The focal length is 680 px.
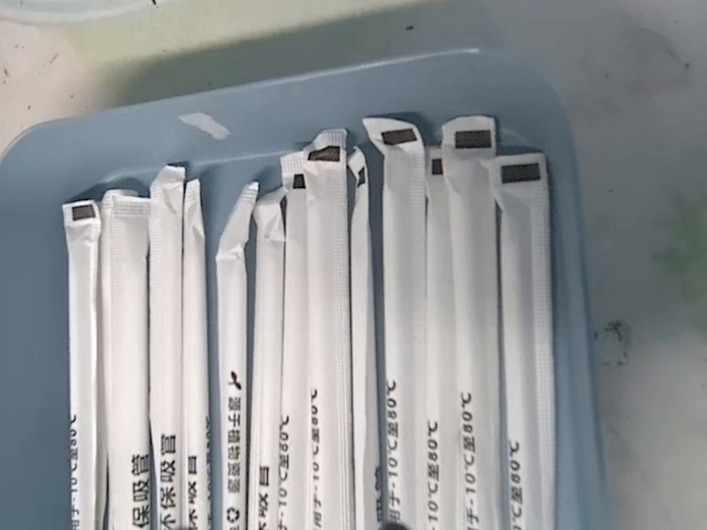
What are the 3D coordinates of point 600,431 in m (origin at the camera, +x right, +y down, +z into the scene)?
(0.060, 0.037, 0.187)

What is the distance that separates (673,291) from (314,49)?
0.411ft

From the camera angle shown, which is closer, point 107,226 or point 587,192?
point 587,192

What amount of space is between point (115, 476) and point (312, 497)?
0.227 ft

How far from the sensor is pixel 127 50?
0.254 meters

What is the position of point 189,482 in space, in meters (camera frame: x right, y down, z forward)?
(-0.053, 0.063, 0.222)

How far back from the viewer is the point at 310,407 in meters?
0.210

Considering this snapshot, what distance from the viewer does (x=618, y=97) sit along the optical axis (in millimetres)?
196

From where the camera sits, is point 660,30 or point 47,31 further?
point 47,31

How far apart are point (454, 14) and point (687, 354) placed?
0.356 feet

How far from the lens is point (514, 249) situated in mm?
196

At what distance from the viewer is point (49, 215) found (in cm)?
23.7

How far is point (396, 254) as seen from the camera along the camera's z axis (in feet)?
0.666

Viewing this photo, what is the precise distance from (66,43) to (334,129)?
0.444 ft

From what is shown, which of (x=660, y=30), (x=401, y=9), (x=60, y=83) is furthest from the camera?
(x=60, y=83)

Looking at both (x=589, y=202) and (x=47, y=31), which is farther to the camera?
(x=47, y=31)

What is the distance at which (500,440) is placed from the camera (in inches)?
7.89

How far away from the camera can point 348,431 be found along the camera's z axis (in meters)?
0.210

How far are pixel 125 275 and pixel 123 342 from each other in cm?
2.1

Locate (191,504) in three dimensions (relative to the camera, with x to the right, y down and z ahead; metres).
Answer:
(-0.052, 0.069, 0.222)

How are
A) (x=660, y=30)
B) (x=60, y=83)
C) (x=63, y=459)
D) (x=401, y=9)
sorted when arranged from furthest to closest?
1. (x=60, y=83)
2. (x=63, y=459)
3. (x=401, y=9)
4. (x=660, y=30)

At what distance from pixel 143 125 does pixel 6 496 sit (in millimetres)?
122

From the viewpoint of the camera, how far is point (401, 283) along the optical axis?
0.203m
